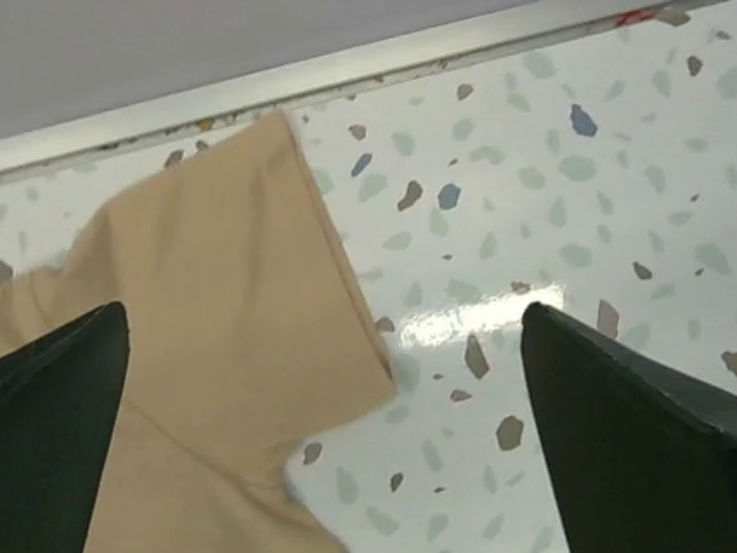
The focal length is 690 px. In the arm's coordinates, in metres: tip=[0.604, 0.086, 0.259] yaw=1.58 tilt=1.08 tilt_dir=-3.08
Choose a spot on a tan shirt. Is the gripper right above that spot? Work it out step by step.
Tan shirt: at (255, 345)
Spot straight below the gripper: (365, 358)
Offset right in the picture: about -0.062 m
Offset up in the picture: about 0.007 m
Picture right, in the arm's axes = (cos(yaw), sin(yaw)) = (cos(1.58), sin(1.58)) = (-0.009, 1.000)
Picture up, in the arm's axes = (-sin(yaw), cos(yaw)) = (-1.000, -0.009)
Move = offset right * picture right + offset up * picture up = -0.062 * (-0.009, 1.000) + 0.007 * (-1.000, -0.009) = (-0.006, -0.062) m
Goal = tip + move = (0.604, 0.086) + (-0.006, -0.062) = (0.598, 0.024) m
Distance to move = sqrt((-0.006)^2 + (-0.062)^2) = 0.062 m
Lined up (within 0.02 m)? 0.062 >= 0.02, so no
